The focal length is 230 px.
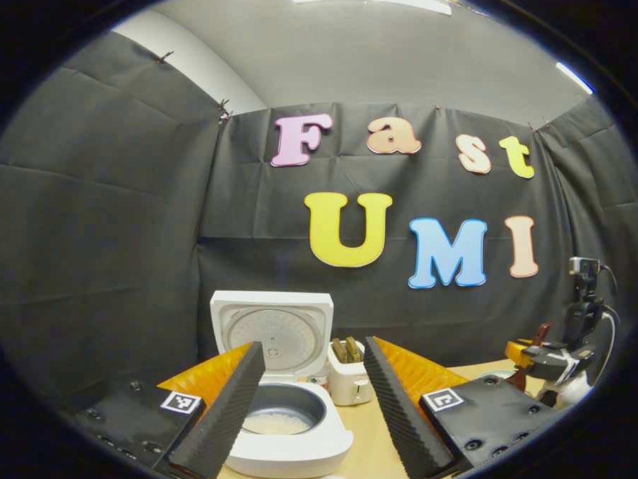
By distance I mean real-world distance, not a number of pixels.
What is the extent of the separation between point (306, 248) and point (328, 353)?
0.502m

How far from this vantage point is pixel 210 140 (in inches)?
44.05

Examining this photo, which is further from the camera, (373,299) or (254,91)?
(254,91)

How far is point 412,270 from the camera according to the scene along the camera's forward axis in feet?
2.882

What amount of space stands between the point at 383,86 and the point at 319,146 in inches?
75.51

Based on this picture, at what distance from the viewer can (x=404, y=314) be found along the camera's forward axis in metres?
0.859

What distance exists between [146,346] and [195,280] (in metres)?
0.449

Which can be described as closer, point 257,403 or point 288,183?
point 257,403

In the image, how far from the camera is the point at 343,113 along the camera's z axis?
106.4cm

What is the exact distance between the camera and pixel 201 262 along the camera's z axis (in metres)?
1.022

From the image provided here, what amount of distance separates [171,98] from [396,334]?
5.382 ft

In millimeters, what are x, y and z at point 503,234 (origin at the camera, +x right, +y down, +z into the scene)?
(858, -31, 794)

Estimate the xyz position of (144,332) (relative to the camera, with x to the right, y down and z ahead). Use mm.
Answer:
(-699, 421, 641)

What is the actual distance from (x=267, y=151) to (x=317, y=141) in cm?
27.0

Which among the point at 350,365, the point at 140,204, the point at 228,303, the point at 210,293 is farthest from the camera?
the point at 210,293

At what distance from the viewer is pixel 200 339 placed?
94.4 centimetres

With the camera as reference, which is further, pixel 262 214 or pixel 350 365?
pixel 262 214

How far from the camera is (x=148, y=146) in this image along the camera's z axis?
68.9 cm

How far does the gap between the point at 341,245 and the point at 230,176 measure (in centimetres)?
70.7

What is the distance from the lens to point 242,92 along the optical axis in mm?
2173

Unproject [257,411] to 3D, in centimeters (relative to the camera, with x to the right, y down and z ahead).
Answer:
(-16.3, 53.6, 43.4)

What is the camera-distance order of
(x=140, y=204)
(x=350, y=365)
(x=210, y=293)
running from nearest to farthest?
(x=350, y=365) < (x=140, y=204) < (x=210, y=293)

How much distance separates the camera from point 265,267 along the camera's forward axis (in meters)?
0.983
